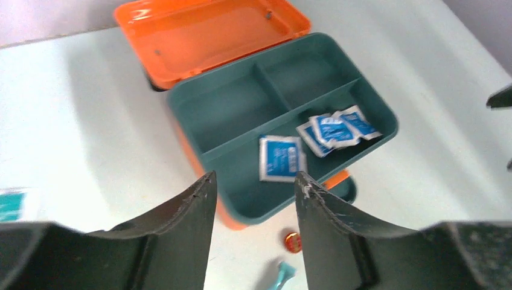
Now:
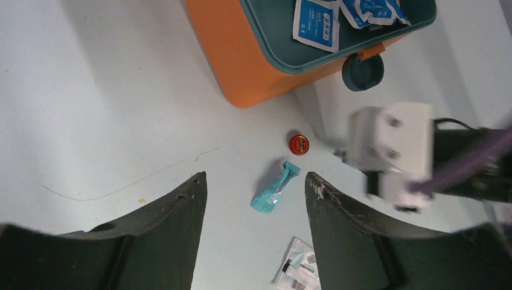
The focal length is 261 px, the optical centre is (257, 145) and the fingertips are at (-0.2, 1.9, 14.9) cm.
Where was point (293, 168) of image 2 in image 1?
[289, 269]
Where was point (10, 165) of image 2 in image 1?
out of view
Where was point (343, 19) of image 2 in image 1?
[308, 149]
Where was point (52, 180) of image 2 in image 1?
out of view
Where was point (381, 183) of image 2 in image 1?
out of view
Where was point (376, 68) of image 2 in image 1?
[351, 188]
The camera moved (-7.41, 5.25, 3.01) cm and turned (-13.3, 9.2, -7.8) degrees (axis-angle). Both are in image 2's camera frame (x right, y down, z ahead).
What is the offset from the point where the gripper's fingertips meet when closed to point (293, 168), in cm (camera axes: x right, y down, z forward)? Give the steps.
Same point in image 1: (289, 269)
Lens distortion: small
With the camera's turn undone = (289, 269) rotated by (13.3, -9.2, 7.8) degrees = (234, 201)
Disparity in x = 234 − 293 = -59 px
Pixels from centre = 234 − 257 = -23 px
Depth = (focal length × move right − pixels from centre × move ahead) / disparity = (261 × (-7.41) − (-23) × 3.01) / (-59) = (-1934.01 − (-69.23)) / (-59) = -1864.78 / (-59) = 31.6 cm
Right of the camera = (x − centre x) × depth / focal length = (293 − 257) × 31.6 / 261 = 4.4 cm
Down from the camera = (y − centre y) × depth / focal length = (168 − 145) × 31.6 / 261 = 2.8 cm
Offset = (right, down, depth) − fingertips = (4.4, 2.8, 31.6) − (-0.2, 1.9, 14.9) = (4.6, 0.9, 16.7) cm
Between the fingers? no
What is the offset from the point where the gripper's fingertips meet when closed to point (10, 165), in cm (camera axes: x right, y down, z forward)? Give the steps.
Same point in image 1: out of view, so can't triangulate
Depth by eye ≈ 22.6 cm
Right of the camera ≈ -21.7 cm
Down from the camera ≈ 1.8 cm
Offset = (right, down, depth) − fingertips = (-21.7, 1.8, 22.6) − (-0.2, 1.9, 14.9) = (-21.5, -0.1, 7.7) cm
Between the fingers? no
